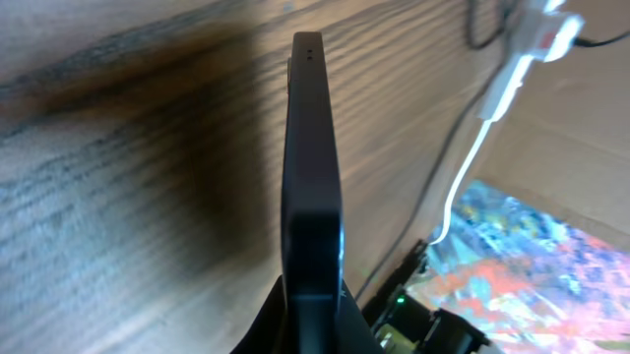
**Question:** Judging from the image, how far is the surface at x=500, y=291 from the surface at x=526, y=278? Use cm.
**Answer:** 11.3 centimeters.

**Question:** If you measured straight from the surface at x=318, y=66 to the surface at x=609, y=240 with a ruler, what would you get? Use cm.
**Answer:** 101.0 centimeters.

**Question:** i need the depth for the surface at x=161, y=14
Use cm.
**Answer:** 8.0 centimeters.

